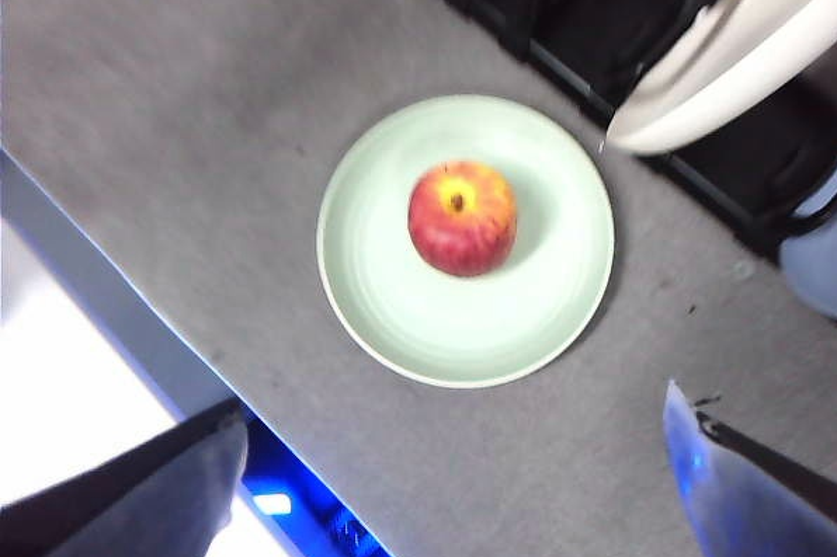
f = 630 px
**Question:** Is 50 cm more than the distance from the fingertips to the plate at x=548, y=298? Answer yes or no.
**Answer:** Yes.

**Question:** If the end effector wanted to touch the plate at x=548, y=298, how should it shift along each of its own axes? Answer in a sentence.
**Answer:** Move the gripper 6.1 cm right, 8.7 cm down and 28.7 cm forward.

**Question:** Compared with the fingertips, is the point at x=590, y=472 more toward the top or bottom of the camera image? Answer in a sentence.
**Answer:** The point at x=590, y=472 is closer to the bottom edge than the fingertips.

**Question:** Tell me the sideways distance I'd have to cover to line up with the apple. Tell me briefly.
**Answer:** For the apple: 0.2 cm right.

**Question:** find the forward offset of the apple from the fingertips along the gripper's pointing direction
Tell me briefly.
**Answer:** Approx. 25.7 cm.

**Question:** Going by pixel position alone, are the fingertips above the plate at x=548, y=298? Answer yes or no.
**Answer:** No.

